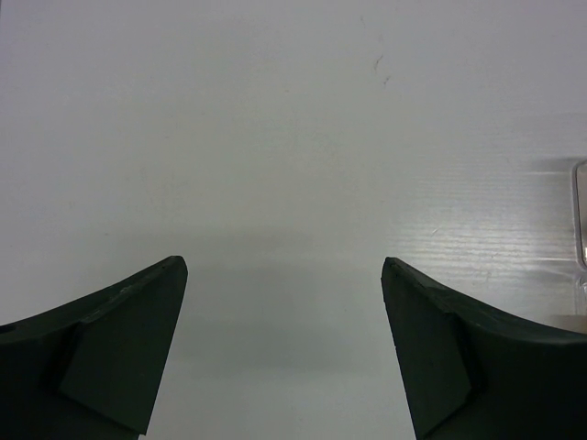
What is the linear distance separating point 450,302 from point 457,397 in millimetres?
23

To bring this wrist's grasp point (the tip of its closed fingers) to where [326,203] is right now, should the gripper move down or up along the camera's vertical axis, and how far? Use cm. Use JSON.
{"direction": "up", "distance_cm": 3.3}

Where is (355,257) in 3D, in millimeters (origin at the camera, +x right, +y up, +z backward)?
(43, -24, -263)

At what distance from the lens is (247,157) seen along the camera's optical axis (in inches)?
11.20

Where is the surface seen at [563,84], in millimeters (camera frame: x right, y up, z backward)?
(189, 99, -251)

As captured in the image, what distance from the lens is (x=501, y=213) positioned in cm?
24.9

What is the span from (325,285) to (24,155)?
0.293 meters

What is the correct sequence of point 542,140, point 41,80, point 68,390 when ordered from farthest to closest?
1. point 41,80
2. point 542,140
3. point 68,390

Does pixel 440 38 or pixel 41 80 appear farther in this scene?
pixel 41 80

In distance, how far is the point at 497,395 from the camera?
0.214 ft

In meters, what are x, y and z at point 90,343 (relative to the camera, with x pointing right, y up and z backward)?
(-0.048, -0.027, -0.082)

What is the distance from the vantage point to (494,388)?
6.5cm

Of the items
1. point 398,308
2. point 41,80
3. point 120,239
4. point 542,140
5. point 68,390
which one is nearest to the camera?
point 68,390

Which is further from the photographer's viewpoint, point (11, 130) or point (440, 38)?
point (11, 130)

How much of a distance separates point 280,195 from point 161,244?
0.104m

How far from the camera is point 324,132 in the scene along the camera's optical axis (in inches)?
10.87

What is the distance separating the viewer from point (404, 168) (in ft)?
0.864

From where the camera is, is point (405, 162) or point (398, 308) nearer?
point (398, 308)

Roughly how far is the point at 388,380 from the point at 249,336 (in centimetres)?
10.5

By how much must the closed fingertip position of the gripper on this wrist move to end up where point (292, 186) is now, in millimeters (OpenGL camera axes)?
(3, 46, -127)

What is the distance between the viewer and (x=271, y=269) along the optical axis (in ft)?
0.894

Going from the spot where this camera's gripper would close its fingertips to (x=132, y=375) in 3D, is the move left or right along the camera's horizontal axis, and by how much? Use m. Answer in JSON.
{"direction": "left", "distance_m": 0.041}

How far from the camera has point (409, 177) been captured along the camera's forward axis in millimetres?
262

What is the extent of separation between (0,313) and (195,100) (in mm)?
250

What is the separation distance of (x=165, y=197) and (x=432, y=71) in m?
0.230

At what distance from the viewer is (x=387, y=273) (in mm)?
141

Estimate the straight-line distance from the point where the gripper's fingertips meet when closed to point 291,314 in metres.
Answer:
0.127
